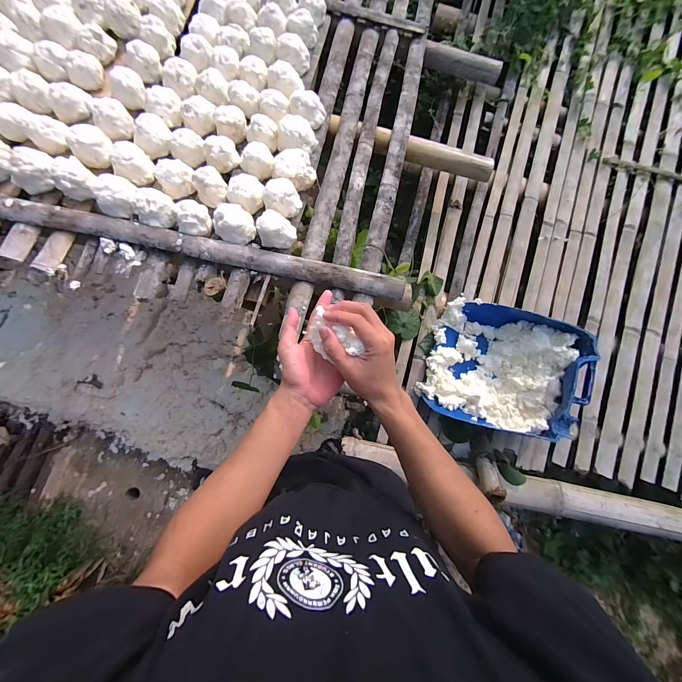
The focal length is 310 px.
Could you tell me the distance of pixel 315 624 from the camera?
20.6 cm

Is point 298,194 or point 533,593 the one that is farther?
point 298,194

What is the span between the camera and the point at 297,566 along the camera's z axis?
10.27 inches

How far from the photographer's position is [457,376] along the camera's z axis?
79.8cm

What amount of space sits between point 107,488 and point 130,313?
672mm

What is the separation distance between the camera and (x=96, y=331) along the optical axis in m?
1.141

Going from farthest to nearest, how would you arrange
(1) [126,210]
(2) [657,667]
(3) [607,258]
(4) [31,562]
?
(2) [657,667] → (4) [31,562] → (3) [607,258] → (1) [126,210]

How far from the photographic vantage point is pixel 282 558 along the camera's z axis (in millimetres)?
265

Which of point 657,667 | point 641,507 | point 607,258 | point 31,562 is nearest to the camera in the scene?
point 641,507

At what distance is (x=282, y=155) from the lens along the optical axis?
2.128 feet

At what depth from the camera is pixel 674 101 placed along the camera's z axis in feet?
3.066

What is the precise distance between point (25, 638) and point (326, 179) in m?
0.772

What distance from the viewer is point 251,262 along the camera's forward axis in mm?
614

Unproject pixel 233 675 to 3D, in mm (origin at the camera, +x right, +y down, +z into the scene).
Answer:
(-61, 191, 177)

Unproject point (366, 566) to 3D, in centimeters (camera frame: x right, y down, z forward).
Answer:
(2.2, 19.3, 26.6)

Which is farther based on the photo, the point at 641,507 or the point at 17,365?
the point at 17,365

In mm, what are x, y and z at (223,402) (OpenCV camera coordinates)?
(-442, 232, 1165)

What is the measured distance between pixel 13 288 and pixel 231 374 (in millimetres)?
885

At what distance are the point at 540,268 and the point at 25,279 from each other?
69.90 inches

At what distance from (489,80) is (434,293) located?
628 mm

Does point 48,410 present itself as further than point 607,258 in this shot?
Yes

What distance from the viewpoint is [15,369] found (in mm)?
1204

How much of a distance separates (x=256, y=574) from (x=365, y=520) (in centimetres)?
14.0
